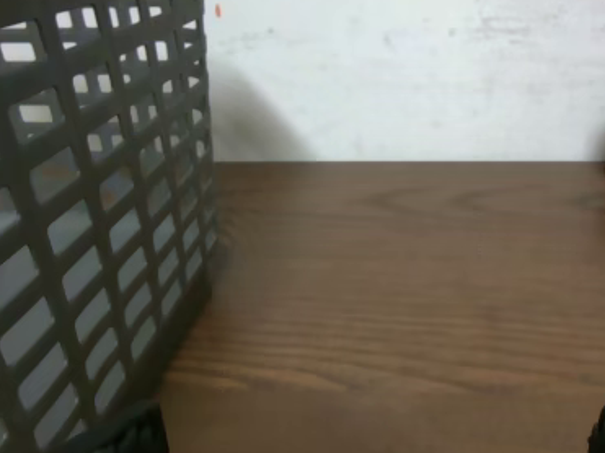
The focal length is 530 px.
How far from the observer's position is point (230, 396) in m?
0.327

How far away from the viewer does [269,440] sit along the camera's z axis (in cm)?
29.4

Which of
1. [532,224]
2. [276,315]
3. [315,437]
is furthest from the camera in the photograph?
[532,224]

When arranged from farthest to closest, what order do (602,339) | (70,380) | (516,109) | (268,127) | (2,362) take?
(268,127) > (516,109) > (602,339) > (70,380) > (2,362)

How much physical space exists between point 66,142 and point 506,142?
19.47 inches

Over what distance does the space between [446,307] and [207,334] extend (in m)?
0.171

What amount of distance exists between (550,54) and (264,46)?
0.991 feet

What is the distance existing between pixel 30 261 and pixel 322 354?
193 millimetres

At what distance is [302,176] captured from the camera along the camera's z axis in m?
0.601

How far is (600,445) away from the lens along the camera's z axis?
0.277 ft

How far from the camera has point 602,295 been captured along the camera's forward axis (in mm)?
370

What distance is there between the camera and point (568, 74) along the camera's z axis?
537 millimetres

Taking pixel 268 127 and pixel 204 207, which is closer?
pixel 204 207

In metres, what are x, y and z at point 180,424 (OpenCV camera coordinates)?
(-0.069, 0.114, 0.313)

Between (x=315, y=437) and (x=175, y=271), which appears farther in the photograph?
(x=175, y=271)

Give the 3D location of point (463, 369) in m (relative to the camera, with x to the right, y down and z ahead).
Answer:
(0.102, 0.091, 0.323)

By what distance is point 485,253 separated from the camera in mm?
436

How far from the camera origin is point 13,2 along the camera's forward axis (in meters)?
0.187

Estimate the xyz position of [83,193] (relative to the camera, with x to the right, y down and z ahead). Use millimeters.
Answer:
(-89, -14, 232)

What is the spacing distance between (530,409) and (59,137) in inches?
10.82

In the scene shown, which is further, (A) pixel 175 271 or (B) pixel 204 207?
(B) pixel 204 207

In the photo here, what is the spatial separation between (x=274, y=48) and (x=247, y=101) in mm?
70

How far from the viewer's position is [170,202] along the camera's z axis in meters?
0.318
